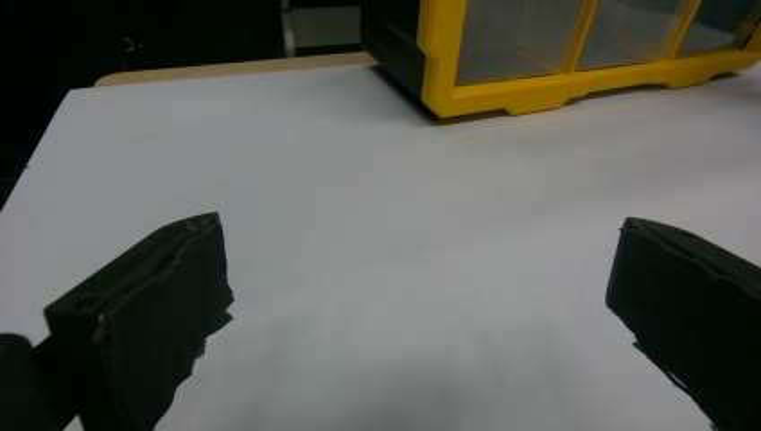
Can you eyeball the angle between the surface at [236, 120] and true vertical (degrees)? 90 degrees.
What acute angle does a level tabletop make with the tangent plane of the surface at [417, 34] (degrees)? 90 degrees.
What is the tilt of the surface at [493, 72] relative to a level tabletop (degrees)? 86 degrees.
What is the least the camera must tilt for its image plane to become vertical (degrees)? 40 degrees.
